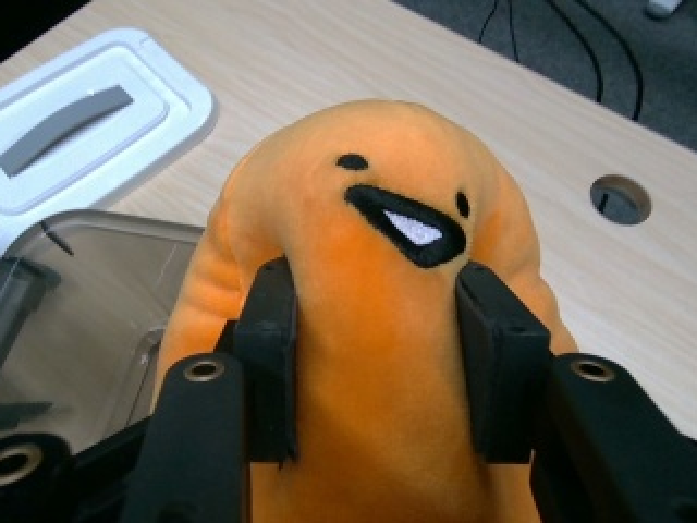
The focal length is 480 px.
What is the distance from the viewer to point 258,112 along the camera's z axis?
435mm

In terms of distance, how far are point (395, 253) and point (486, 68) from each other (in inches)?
17.49

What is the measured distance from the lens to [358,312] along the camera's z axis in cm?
7.9

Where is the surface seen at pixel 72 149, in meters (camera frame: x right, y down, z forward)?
(-0.244, -0.099, 0.408)

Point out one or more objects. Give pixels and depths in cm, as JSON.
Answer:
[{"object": "orange plush toy", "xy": [382, 317], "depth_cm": 7.9}]

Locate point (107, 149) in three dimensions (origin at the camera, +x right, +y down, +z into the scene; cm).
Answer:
(-21.2, -9.9, 40.8)

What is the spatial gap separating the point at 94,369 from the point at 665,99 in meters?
1.516

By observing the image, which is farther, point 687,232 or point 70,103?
point 70,103

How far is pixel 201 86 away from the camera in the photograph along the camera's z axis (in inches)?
17.19

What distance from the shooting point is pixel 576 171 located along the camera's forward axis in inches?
16.32

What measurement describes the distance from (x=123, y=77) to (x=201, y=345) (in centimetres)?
43.2

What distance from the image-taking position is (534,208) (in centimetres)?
39.7

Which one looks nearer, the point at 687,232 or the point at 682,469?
the point at 682,469

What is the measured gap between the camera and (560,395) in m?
0.066

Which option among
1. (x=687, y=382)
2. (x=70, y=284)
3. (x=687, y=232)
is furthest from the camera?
(x=687, y=232)

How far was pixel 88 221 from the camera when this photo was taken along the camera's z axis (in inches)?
9.52

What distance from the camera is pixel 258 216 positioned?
9.4 cm

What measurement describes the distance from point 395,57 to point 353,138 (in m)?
0.423
